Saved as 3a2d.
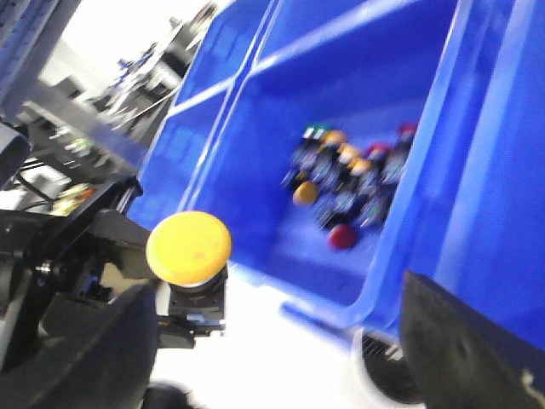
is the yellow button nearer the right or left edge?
left

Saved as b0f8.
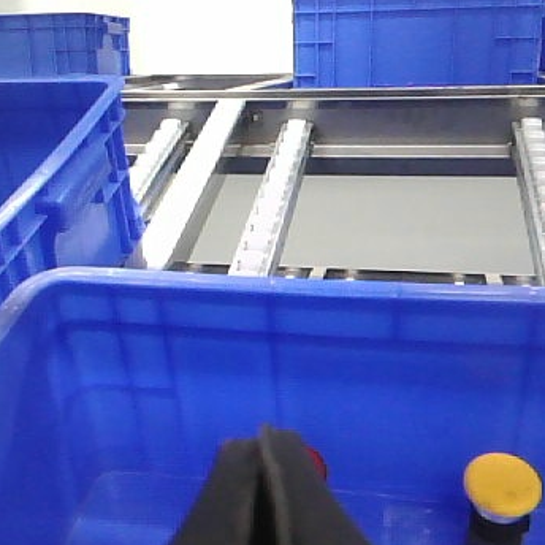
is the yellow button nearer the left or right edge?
right

